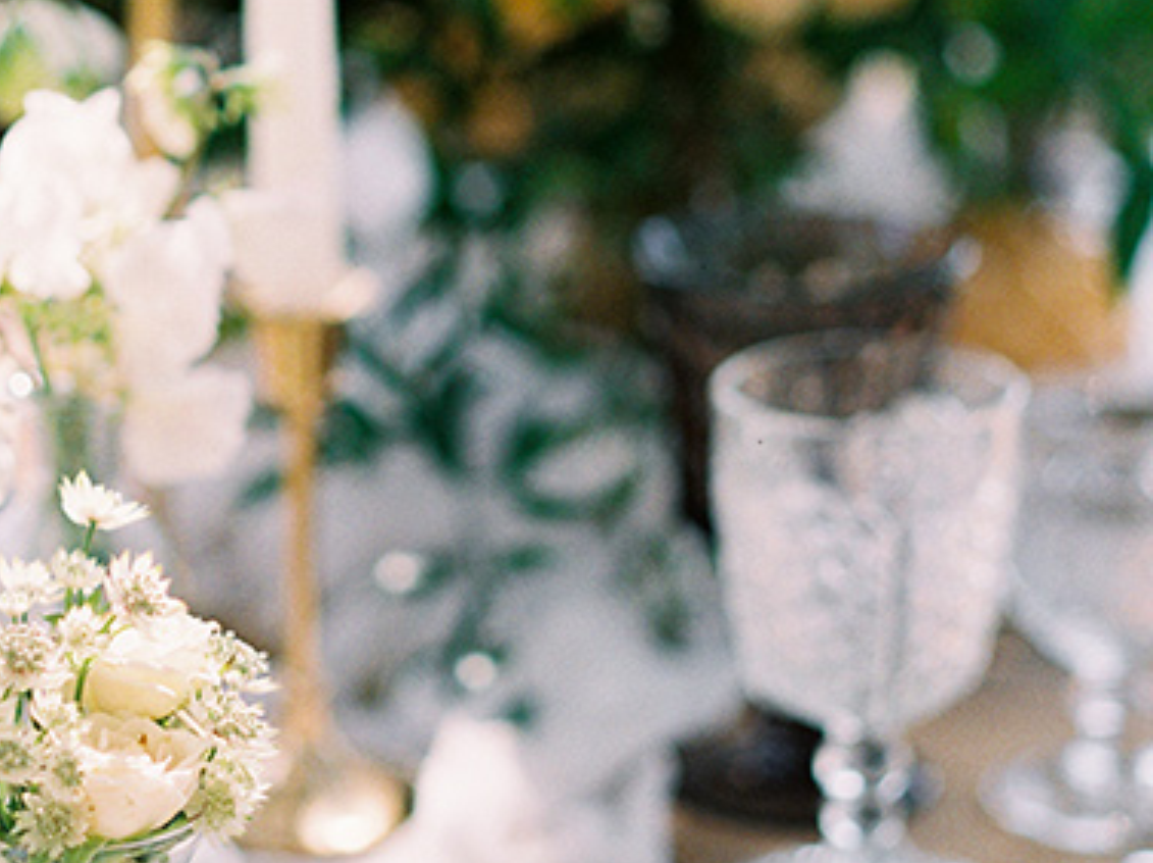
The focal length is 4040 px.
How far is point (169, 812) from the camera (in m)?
0.819
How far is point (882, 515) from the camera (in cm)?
107.1
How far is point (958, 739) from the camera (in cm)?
121.4
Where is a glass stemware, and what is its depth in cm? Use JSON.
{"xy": [857, 616], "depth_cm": 107.0}
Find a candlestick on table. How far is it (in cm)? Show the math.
Pixel: (310, 732)
Edges: (292, 316), (328, 855)
Apparent size = sqrt((328 - 292)**2 + (855 - 316)**2) = 540 px
True size ~ 15.2 cm
Distance from the camera = focal length * true size / apparent size = 4040 * 15.2 / 540 = 113.7 cm
